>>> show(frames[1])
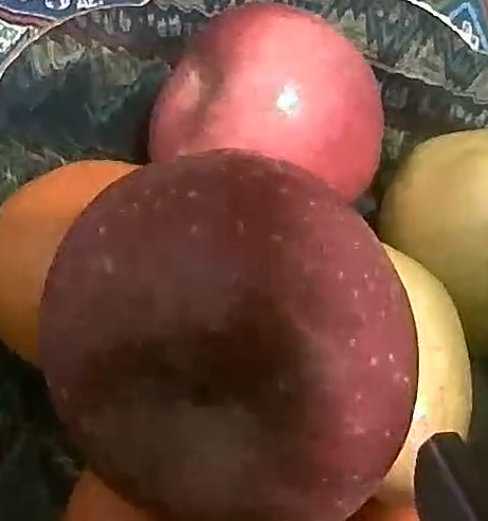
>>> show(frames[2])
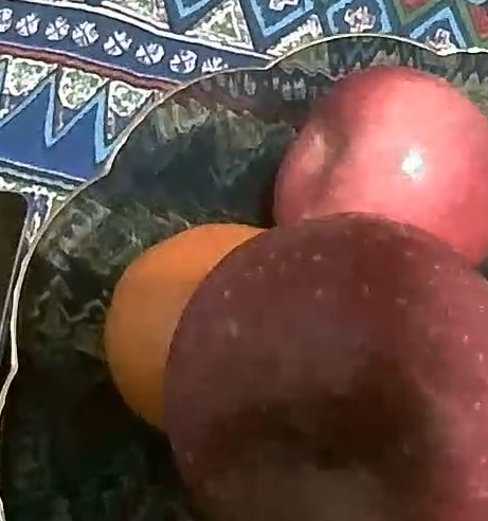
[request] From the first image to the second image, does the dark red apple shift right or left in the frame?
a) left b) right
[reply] b) right
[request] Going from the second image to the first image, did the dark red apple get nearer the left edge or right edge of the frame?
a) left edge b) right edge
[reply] a) left edge
